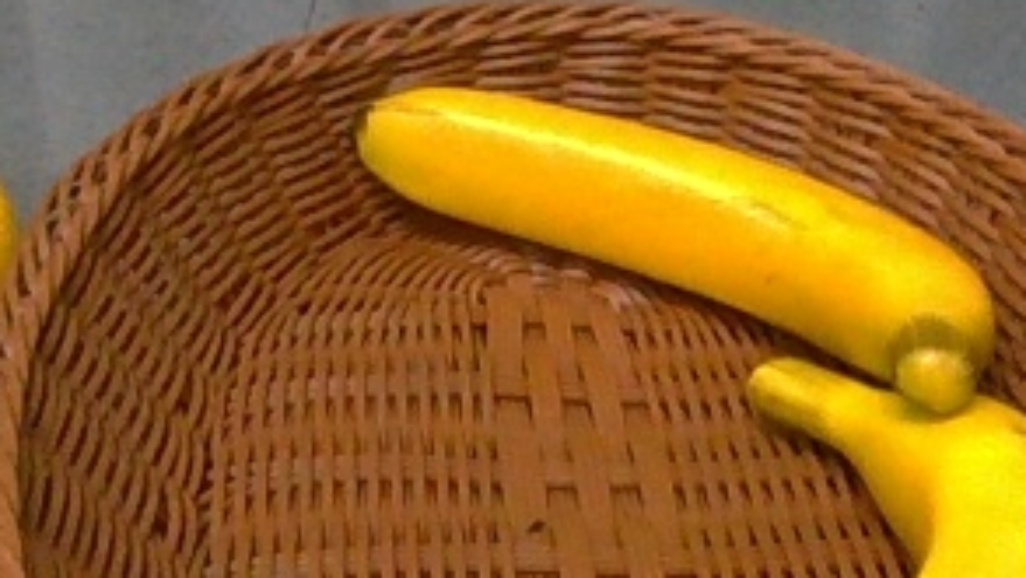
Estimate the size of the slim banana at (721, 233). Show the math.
Real size: about 17.5 cm
Edge pixels: (386, 98), (993, 343)
Size in pixels = sqrt((993 - 386)^2 + (343 - 98)^2) = 655 px
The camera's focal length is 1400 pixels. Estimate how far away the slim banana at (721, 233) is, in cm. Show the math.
Distance = focal length * real size / size in pixels = 1400 * 17.5 / 655 = 37.4 cm
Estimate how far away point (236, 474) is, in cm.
33.0
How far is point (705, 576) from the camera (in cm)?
30.3
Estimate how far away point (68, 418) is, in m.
0.290
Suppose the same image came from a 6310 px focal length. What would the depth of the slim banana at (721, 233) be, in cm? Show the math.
Distance = focal length * real size / size in pixels = 6310 * 17.5 / 655 = 168.6 cm
